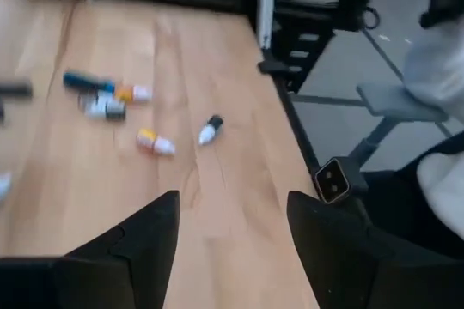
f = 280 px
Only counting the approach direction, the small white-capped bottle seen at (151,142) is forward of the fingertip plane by 21.7 centimeters.
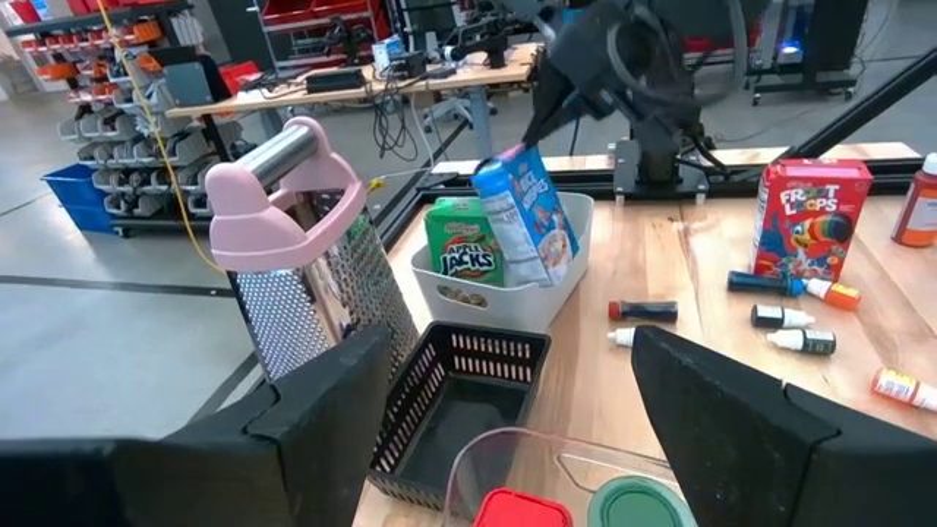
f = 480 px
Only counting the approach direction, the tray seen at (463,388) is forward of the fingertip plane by 27.2 centimeters.
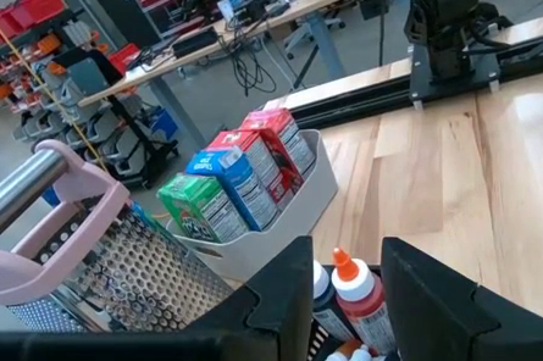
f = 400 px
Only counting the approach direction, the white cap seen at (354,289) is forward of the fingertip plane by 13.3 centimeters.
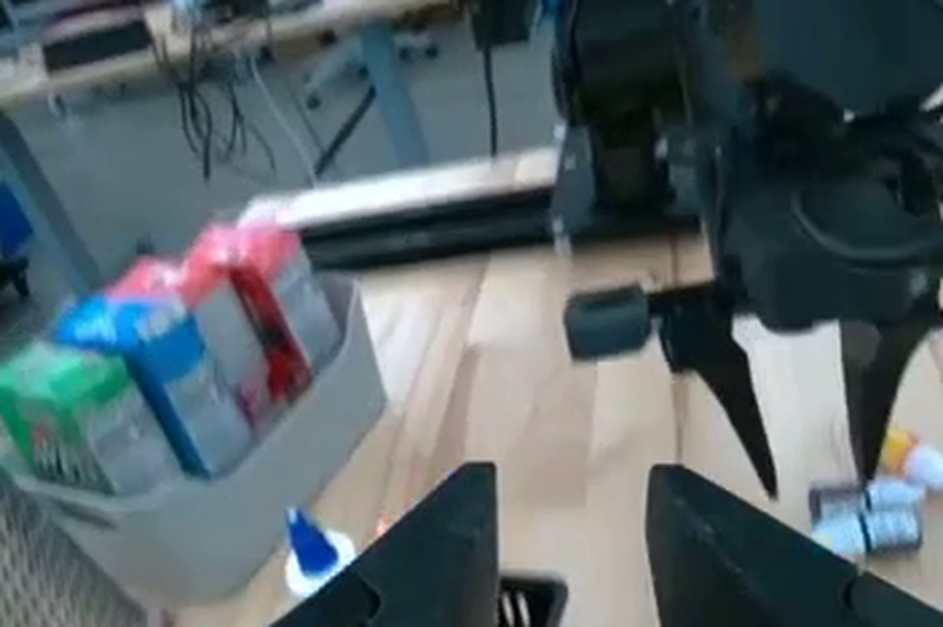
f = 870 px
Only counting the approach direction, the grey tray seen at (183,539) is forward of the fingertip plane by 27.3 centimeters.
